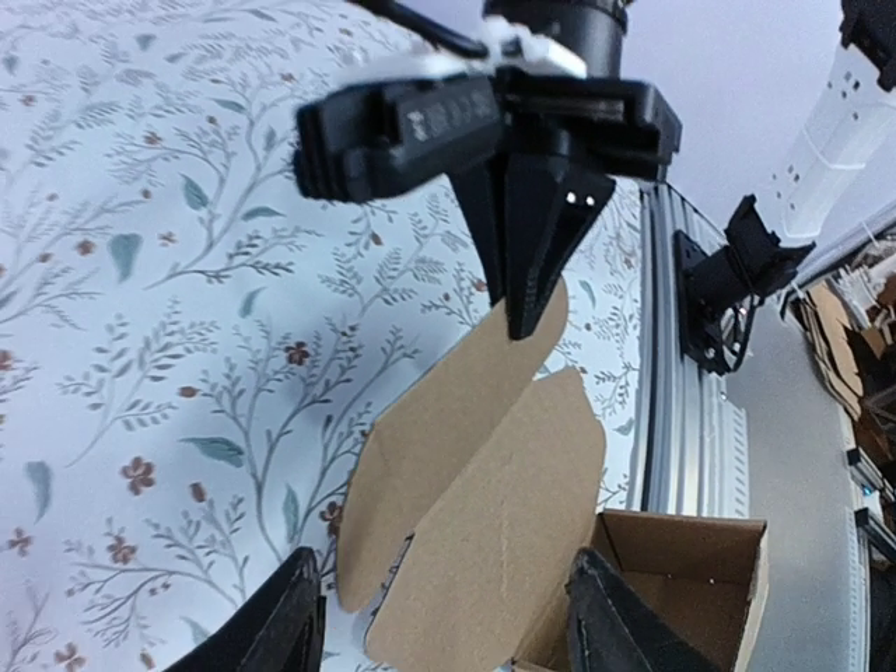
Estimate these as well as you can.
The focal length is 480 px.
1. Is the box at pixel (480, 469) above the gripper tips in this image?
yes
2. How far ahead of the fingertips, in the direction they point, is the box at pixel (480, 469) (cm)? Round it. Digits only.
9
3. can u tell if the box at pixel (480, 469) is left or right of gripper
right
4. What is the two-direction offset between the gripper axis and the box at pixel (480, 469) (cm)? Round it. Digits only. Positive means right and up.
(1, -5)
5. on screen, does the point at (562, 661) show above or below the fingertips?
below
